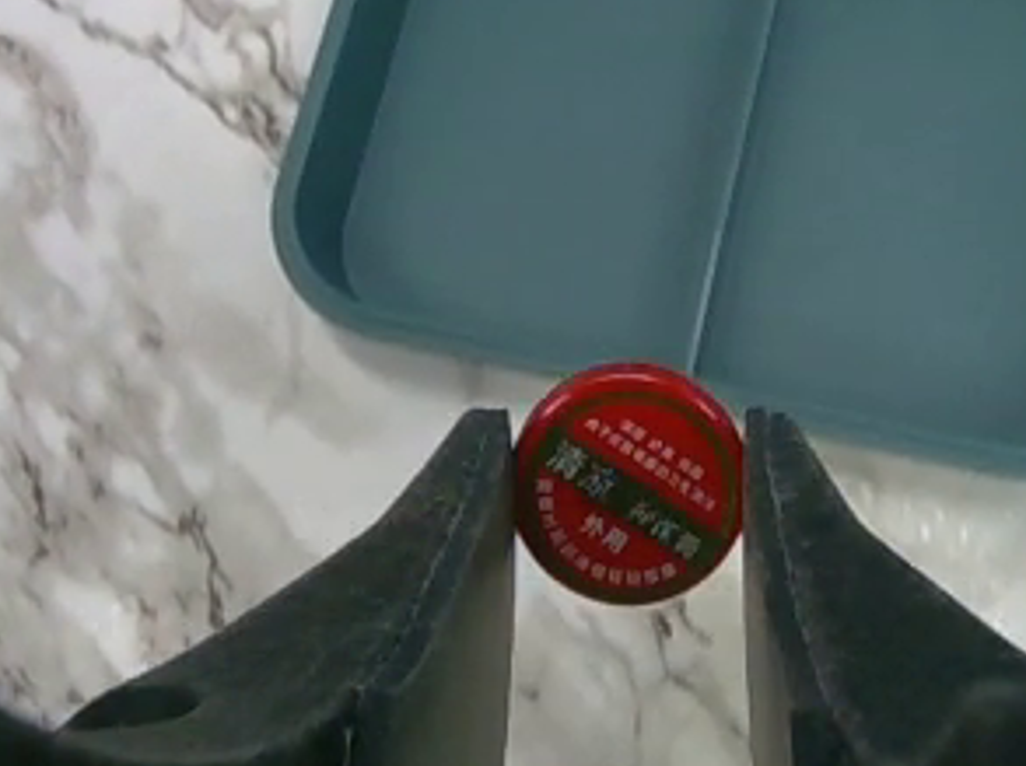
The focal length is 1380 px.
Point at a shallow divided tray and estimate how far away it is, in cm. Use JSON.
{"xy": [768, 40], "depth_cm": 27.3}
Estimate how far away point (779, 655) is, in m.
0.085
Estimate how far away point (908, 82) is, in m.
0.275
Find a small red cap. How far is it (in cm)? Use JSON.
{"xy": [628, 452], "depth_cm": 14.5}
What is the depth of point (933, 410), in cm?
25.9
